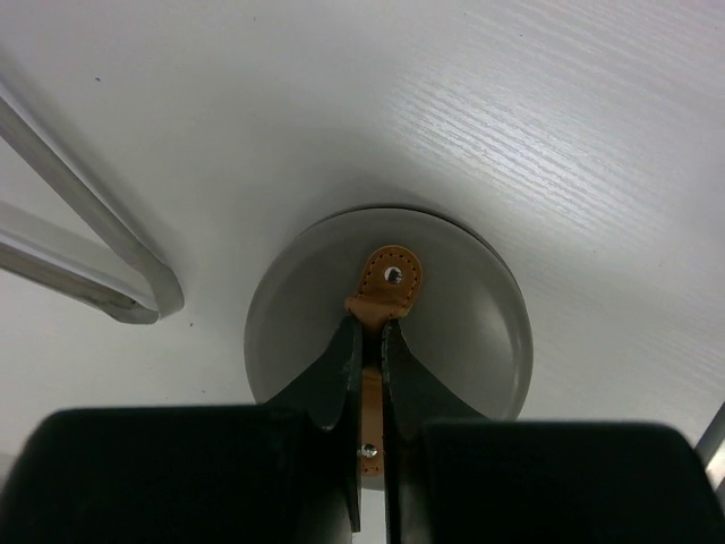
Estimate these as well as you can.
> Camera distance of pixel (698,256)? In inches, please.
The camera is 7.0 in from pixel (698,256).
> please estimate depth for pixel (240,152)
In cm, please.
The depth is 18.0 cm.
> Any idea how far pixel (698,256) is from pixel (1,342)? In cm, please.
My estimate is 30.0 cm.
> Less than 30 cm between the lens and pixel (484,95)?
Yes.
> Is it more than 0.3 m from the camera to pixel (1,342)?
No.
